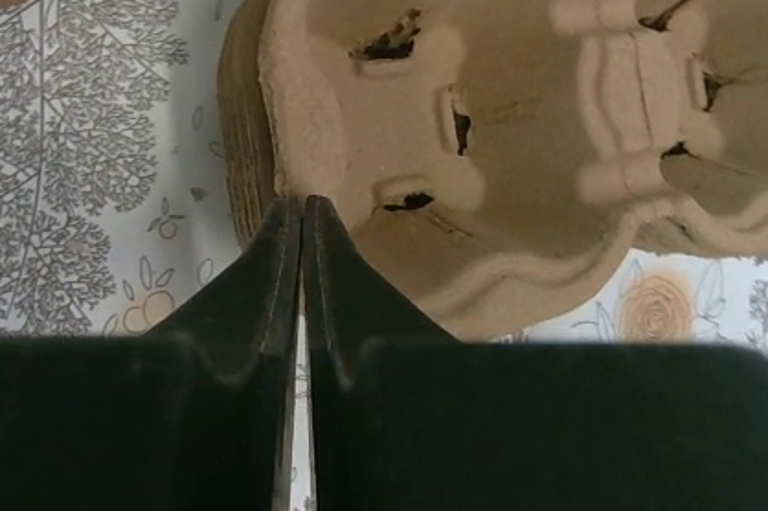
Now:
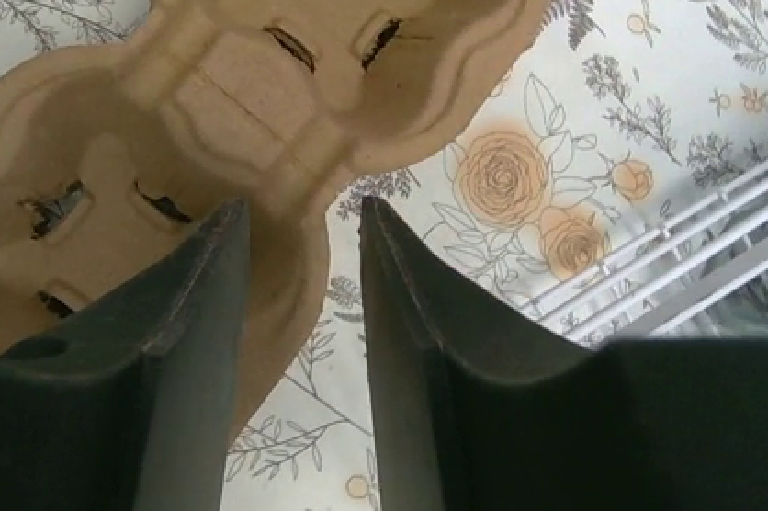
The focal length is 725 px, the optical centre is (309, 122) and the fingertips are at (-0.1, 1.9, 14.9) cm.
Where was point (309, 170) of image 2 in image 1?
[628, 186]
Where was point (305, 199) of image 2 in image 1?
[624, 203]
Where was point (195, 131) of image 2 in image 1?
[602, 76]
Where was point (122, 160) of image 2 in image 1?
[452, 61]
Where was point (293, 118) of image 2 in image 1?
[666, 134]
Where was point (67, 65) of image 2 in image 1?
out of view
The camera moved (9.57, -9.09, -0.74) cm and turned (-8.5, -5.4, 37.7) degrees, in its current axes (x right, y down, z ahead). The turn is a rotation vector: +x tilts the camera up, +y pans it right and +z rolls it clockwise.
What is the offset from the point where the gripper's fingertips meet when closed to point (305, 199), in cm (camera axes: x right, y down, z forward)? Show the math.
In image 1: (624, 203)
Lens distortion: small
Without the rotation = (624, 203) rotated by (8.5, 5.4, -37.7) degrees = (657, -141)
Shift in x = 657 - 305 = 352 px
Pixels from centre = 657 - 309 = 348 px
Depth = (focal length * move right - pixels from centre * move ahead) / shift = (725 * 9.57 - 348 * (-0.74)) / 352 = (6938.25 - (-257.52)) / 352 = 7195.77 / 352 = 20.4 cm
Right of the camera = (x - centre x) * depth / focal length = (305 - 309) * 20.4 / 725 = -0.1 cm
Down from the camera = (y - centre y) * depth / focal length = (199 - 122) * 20.4 / 725 = 2.2 cm
From the fingertips = (right, down, depth) - fingertips = (-0.1, 2.2, 20.4) - (-0.1, 1.9, 14.9) = (0.0, 0.3, 5.5) cm
Between the fingers? no
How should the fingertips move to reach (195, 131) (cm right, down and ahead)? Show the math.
In image 1: (602, 76)
Lens distortion: small
Without the rotation = (602, 76) rotated by (8.5, 5.4, -37.7) degrees = (560, -239)
Shift in y = -239 - 131 = -370 px
Pixels from centre = -239 - 122 = -361 px
Depth = (focal length * move down - pixels from centre * move ahead) / shift = (725 * (-9.09) - (-361) * (-0.74)) / (-370) = (-6590.25 - 267.14) / (-370) = -6857.39 / (-370) = 18.5 cm
Right of the camera = (x - centre x) * depth / focal length = (195 - 309) * 18.5 / 725 = -2.9 cm
Down from the camera = (y - centre y) * depth / focal length = (131 - 122) * 18.5 / 725 = 0.2 cm
From the fingertips = (right, down, depth) - fingertips = (-2.9, 0.2, 18.5) - (-0.1, 1.9, 14.9) = (-2.8, -1.7, 3.6) cm
Between the fingers? no
